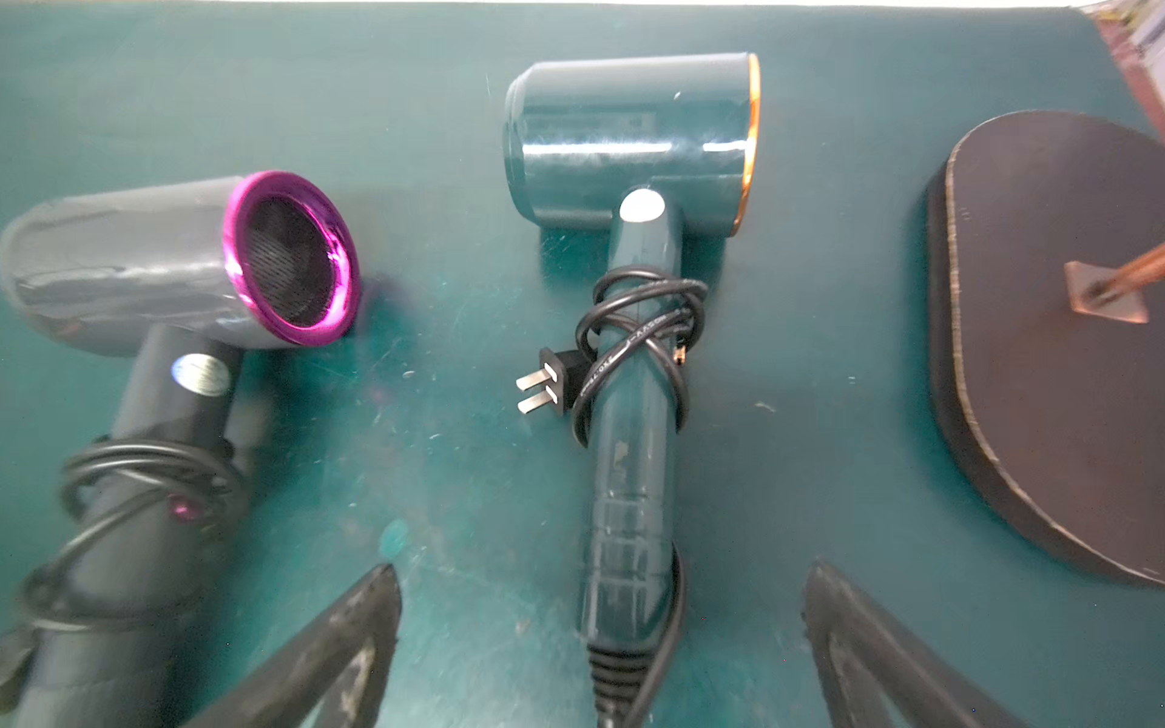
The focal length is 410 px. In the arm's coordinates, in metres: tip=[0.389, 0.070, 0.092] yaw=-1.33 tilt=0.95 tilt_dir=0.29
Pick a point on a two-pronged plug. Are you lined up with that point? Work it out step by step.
Two-pronged plug: at (560, 375)
Spot straight below the gripper: (608, 587)
Error right in the image ≈ -0.020 m
Error up in the image ≈ 0.077 m
Image right, in the arm's axes = (cos(yaw), sin(yaw)) = (cos(-1.33), sin(-1.33)) = (0.238, -0.971)
Image up, in the arm's axes = (-sin(yaw), cos(yaw)) = (0.971, 0.238)
Move = error right × image right + error up × image up = -0.020 × (0.238, -0.971) + 0.077 × (0.971, 0.238) = (0.070, 0.038) m
New position = tip + move = (0.389, 0.070) + (0.070, 0.038) = (0.459, 0.108) m
Distance to move = √(0.070² + 0.038²) = 0.080 m
Lined up (within 0.02 m)? 0.080 ≥ 0.02, so no
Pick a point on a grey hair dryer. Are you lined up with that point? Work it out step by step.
Grey hair dryer: at (188, 274)
Spot straight below the gripper: (608, 587)
Error right in the image ≈ -0.179 m
Error up in the image ≈ 0.110 m
Image right, in the arm's axes = (cos(yaw), sin(yaw)) = (cos(-1.33), sin(-1.33)) = (0.238, -0.971)
Image up, in the arm's axes = (-sin(yaw), cos(yaw)) = (0.971, 0.238)
Move = error right × image right + error up × image up = -0.179 × (0.238, -0.971) + 0.110 × (0.971, 0.238) = (0.064, 0.200) m
New position = tip + move = (0.389, 0.070) + (0.064, 0.200) = (0.453, 0.270) m
Distance to move = √(0.064² + 0.200²) = 0.210 m
Lined up (within 0.02 m)? 0.210 ≥ 0.02, so no
